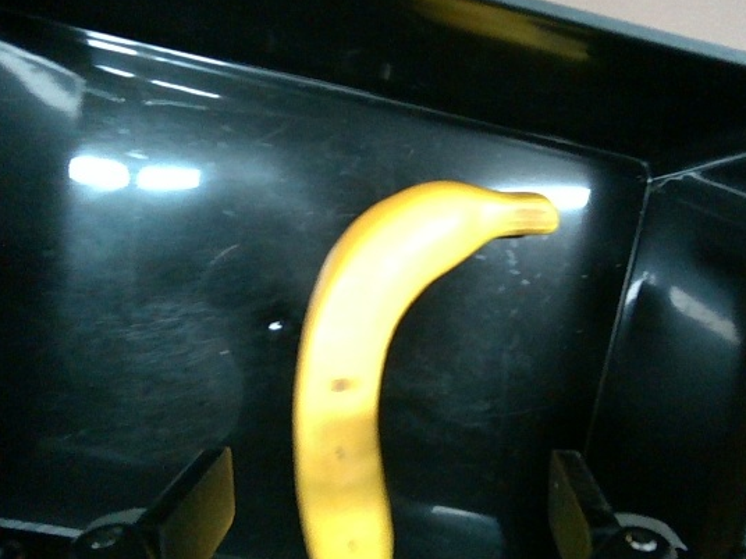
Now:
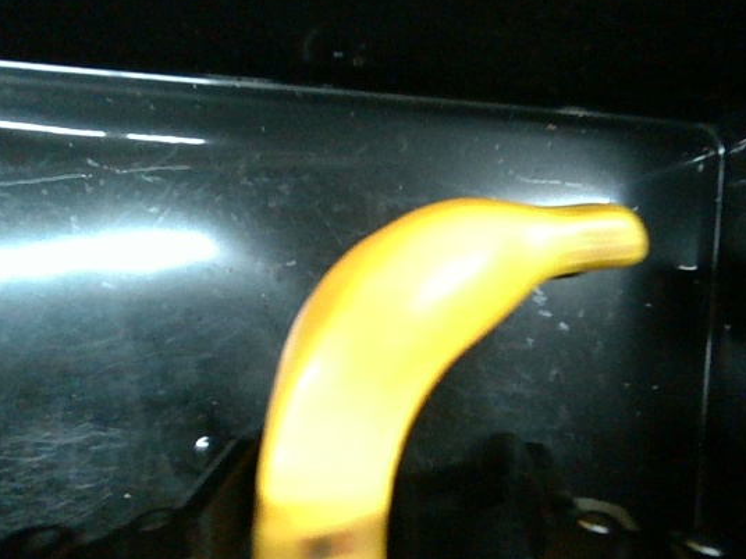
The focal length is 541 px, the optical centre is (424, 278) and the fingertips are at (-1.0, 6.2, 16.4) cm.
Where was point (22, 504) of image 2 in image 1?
[156, 347]
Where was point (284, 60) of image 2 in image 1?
[333, 68]
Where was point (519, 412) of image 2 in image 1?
[488, 334]
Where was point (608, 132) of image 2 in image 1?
[577, 156]
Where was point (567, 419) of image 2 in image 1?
[518, 343]
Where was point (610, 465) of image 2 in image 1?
[542, 377]
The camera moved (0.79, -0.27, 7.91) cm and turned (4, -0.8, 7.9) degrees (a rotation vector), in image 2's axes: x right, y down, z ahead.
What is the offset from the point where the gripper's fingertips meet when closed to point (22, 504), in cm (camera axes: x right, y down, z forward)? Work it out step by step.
Match in image 1: (156, 347)
Lens distortion: small
Corrected for the turn = (156, 347) rotated by (-4, 0.8, -7.9) degrees = (176, 421)
Disparity in x = 176 − 22 = 154 px
Pixels from centre = 176 − 424 = -248 px
Depth = (focal length × move right − pixels from centre × move ahead) / disparity = (541 × 0.79 − (-248) × 7.91) / 154 = (427.39 − (-1961.68)) / 154 = 2389.07 / 154 = 15.5 cm
Right of the camera = (x − centre x) × depth / focal length = (22 − 424) × 15.5 / 541 = -11.5 cm
Down from the camera = (y − centre y) × depth / focal length = (504 − 278) × 15.5 / 541 = 6.5 cm
Offset = (right, down, depth) − fingertips = (-11.5, 6.5, 15.5) − (-1.0, 6.2, 16.4) = (-10.5, 0.3, -0.9) cm
Would closing now pinch that exact spot? no
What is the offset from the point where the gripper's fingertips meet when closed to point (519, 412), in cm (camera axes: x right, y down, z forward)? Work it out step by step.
Match in image 1: (488, 334)
Lens distortion: small
Corrected for the turn = (488, 334) rotated by (-4, 0.8, -7.9) degrees = (506, 363)
Disparity in y = 363 − 412 = -49 px
Pixels from centre = 363 − 278 = 85 px
Depth = (focal length × move down − pixels from centre × move ahead) / disparity = (541 × (-0.27) − 85 × 7.91) / (-49) = (-146.07 − 672.35) / (-49) = -818.42 / (-49) = 16.7 cm
Right of the camera = (x − centre x) × depth / focal length = (519 − 424) × 16.7 / 541 = 2.9 cm
Down from the camera = (y − centre y) × depth / focal length = (412 − 278) × 16.7 / 541 = 4.1 cm
Offset = (right, down, depth) − fingertips = (2.9, 4.1, 16.7) − (-1.0, 6.2, 16.4) = (3.9, -2.1, 0.3) cm
Would closing now pinch that exact spot? no
